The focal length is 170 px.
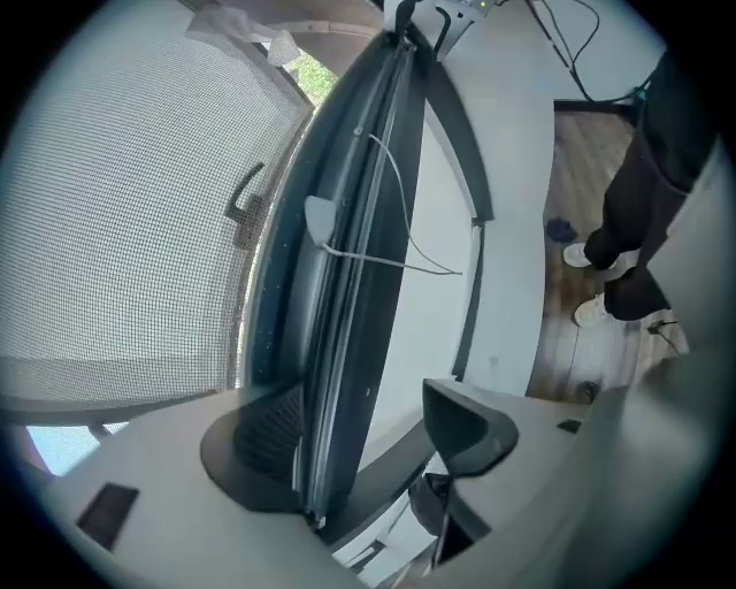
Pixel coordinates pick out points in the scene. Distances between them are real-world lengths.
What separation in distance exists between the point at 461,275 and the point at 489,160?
1.675 feet

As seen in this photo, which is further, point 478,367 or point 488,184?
point 478,367

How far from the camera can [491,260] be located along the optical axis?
2.464ft

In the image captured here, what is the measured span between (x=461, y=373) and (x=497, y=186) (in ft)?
2.932

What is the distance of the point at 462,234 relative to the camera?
727 millimetres

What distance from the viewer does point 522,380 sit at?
1.935 ft

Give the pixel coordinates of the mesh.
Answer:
(128,207)

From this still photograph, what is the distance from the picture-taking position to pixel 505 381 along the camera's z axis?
630 mm

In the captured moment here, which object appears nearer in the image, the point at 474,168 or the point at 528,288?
the point at 474,168

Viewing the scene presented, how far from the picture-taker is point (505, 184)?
1.938ft

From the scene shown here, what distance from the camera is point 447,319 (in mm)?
618

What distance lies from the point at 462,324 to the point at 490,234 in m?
0.492

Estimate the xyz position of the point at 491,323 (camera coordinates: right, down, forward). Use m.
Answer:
(0.575, 0.143, 0.710)

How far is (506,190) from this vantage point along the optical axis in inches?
24.21

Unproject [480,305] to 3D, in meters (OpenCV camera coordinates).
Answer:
(0.534, 0.058, 0.752)

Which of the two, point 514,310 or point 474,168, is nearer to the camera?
point 474,168

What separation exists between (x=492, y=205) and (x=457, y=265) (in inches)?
15.68

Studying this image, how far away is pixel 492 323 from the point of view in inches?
27.88
